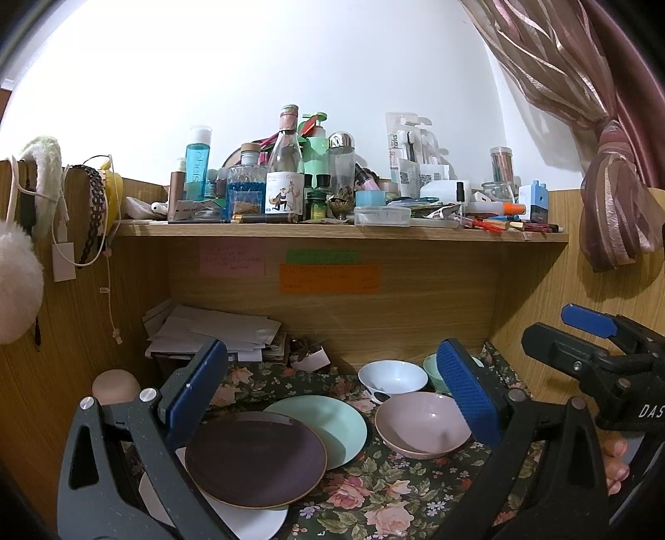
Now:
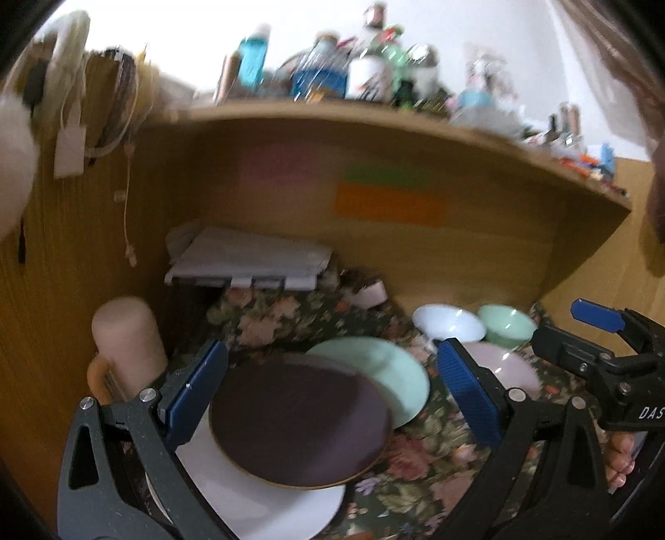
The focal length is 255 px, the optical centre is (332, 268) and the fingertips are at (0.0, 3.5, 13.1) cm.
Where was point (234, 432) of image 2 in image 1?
[204, 468]
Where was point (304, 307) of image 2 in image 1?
[256, 375]
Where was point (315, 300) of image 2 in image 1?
[265, 369]
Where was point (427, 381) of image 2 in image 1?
[366, 430]
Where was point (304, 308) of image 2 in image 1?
[256, 376]
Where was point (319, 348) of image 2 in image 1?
[273, 407]
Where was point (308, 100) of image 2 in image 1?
[233, 219]
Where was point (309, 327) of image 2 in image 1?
[262, 390]
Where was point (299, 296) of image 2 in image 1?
[251, 366]
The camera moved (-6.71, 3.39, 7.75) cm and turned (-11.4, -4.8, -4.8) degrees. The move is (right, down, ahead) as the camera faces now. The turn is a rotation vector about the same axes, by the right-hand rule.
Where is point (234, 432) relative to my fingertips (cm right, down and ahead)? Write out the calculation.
Match in image 1: (204, 468)
Lens distortion: too large to triangulate
Depth by eye ≈ 21.7 cm
Right of the camera ≈ -10.5 cm
Down from the camera ≈ 17.6 cm
From the fingertips = (right, down, depth) − fingertips = (-10.5, 17.6, 21.7) − (0.0, 3.5, 13.1) = (-10.5, 14.1, 8.6) cm
Between the fingers? no
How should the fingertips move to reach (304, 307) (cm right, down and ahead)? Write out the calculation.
Match in image 1: (256, 375)
Lens distortion: too large to triangulate
Depth by eye ≈ 35.6 cm
Right of the camera ≈ -3.9 cm
Down from the camera ≈ 5.6 cm
From the fingertips = (right, down, depth) − fingertips = (-3.9, 5.6, 35.6) − (0.0, 3.5, 13.1) = (-3.9, 2.1, 22.5) cm
Between the fingers? no
